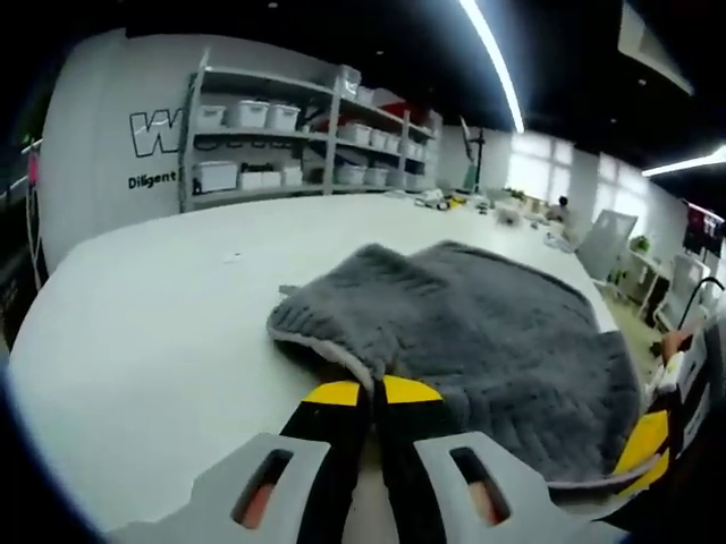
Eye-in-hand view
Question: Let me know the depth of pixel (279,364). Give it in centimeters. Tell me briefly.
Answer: The range from the camera to pixel (279,364) is 16.3 centimeters.

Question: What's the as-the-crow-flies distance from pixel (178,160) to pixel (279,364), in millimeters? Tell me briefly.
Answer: The distance separating pixel (178,160) and pixel (279,364) is roughly 2548 millimeters.

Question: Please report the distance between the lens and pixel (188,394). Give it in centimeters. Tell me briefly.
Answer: The distance from the camera to pixel (188,394) is 11.5 centimeters.

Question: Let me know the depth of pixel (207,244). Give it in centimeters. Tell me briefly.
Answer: The estimated depth of pixel (207,244) from the camera is 39.1 centimeters.

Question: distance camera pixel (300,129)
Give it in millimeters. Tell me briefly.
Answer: In this image, the depth of pixel (300,129) is roughly 2369 millimeters.

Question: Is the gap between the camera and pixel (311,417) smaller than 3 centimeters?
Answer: No.

